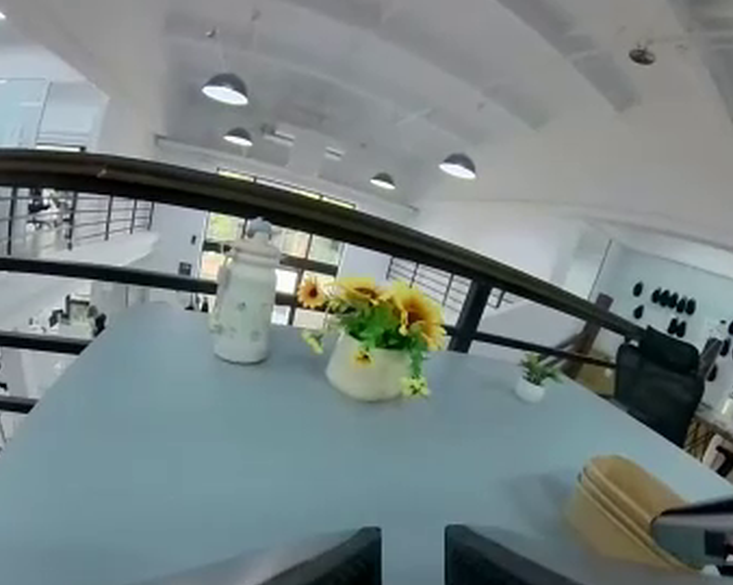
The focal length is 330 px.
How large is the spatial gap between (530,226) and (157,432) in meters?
5.17

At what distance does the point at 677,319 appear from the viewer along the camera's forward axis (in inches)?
145.99

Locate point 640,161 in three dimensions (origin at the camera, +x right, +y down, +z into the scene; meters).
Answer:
(3.114, -1.746, 3.121)

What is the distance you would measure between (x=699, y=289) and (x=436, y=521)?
582.5 centimetres

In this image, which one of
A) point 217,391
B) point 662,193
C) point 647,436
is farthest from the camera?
point 662,193

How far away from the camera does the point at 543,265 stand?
14.230 feet

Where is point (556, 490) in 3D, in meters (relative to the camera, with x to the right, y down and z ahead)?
(0.232, 0.236, 0.310)

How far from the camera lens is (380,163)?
659.4cm

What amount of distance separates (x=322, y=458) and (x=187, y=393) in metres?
0.18

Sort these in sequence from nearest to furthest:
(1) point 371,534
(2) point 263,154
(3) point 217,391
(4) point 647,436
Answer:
(1) point 371,534 → (3) point 217,391 → (4) point 647,436 → (2) point 263,154

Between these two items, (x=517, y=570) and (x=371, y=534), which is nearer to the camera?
(x=517, y=570)

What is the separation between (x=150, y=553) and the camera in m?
0.15

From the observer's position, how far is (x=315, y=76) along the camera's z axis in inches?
184.26

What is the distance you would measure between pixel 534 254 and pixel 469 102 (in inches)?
93.77

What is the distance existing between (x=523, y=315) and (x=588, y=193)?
2174mm

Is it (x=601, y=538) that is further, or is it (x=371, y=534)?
(x=601, y=538)

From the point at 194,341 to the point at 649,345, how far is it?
182.1 centimetres

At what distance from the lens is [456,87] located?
4254mm

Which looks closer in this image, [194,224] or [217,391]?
[217,391]

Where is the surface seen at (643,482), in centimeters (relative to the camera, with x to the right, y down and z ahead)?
(33.2, 21.3, 26.5)

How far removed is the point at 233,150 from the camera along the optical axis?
6085mm

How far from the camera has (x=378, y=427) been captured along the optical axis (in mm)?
375

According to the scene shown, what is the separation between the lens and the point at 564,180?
406.9 centimetres
